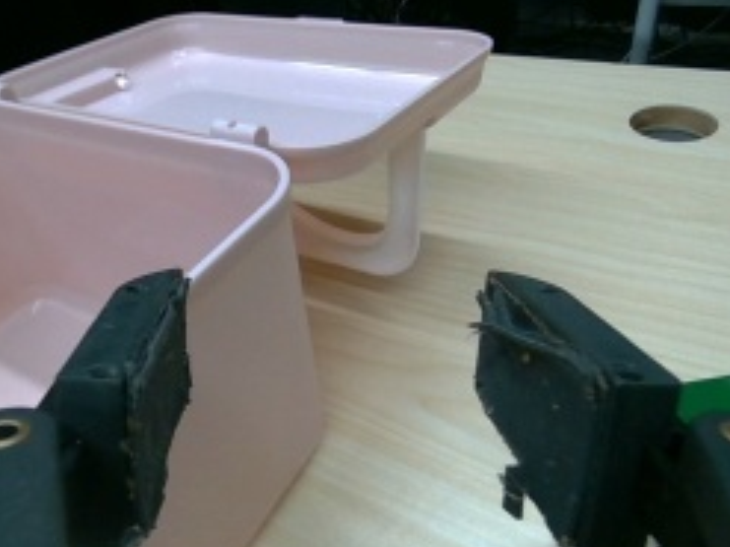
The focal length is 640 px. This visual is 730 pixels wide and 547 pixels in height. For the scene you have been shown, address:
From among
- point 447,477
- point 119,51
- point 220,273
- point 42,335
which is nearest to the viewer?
point 220,273

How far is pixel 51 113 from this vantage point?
24.6cm

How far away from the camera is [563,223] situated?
36.9cm

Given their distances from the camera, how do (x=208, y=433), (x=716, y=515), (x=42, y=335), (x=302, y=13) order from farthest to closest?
(x=302, y=13) > (x=42, y=335) > (x=208, y=433) > (x=716, y=515)

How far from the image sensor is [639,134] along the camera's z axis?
433 millimetres

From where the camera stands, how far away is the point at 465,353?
0.301 m

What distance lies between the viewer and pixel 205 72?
14.77 inches

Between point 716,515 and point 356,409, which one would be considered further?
point 356,409

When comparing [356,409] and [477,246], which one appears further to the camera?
[477,246]

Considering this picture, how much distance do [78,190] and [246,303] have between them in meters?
0.134

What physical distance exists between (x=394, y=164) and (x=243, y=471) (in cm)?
14.0

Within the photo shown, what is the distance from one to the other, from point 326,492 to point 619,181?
25.7 centimetres

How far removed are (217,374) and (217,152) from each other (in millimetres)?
74

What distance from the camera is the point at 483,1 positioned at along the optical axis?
1.769 meters

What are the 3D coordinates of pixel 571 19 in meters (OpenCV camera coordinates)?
(0.632, -0.791, 2.100)

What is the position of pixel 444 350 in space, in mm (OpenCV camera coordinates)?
(35, 35, 304)

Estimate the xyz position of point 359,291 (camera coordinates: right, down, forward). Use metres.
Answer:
(-0.004, 0.009, 0.339)

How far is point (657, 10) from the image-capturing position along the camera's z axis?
1.566 metres

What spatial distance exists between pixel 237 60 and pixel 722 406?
30.9 centimetres

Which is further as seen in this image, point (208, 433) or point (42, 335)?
point (42, 335)

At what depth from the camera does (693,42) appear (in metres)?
1.835

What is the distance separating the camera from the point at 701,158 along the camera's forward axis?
1.334 ft

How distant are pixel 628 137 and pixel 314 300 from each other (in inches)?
9.27
